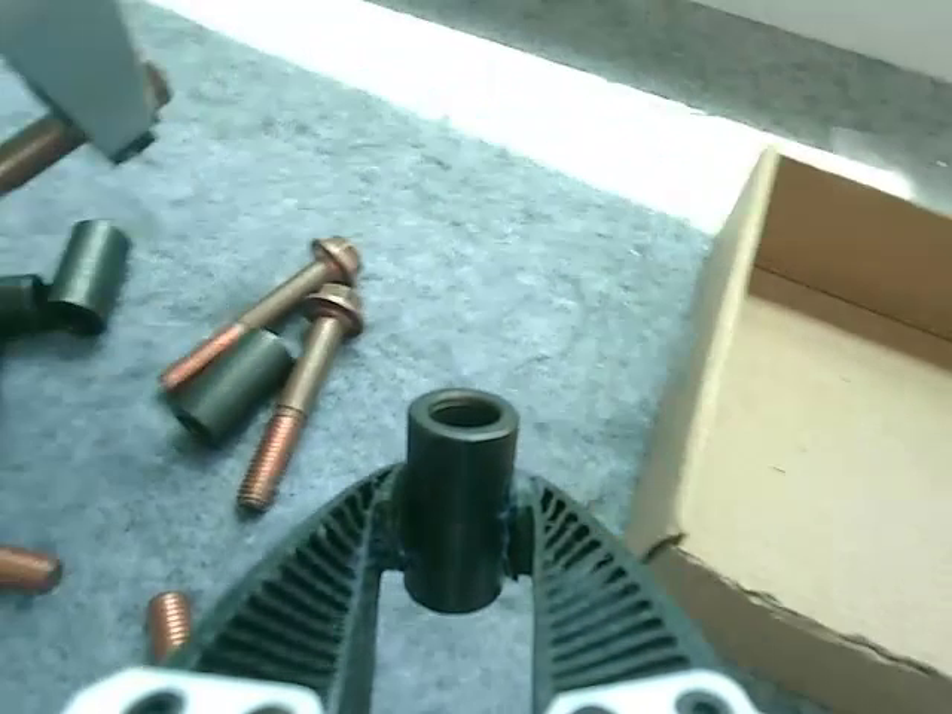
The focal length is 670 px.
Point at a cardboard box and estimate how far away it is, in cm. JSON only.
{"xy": [699, 388], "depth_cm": 16.6}
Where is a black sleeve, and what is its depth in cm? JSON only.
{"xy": [461, 490], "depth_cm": 10.7}
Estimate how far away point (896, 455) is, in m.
0.22
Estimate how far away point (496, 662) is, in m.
0.17
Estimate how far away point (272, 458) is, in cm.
18.6
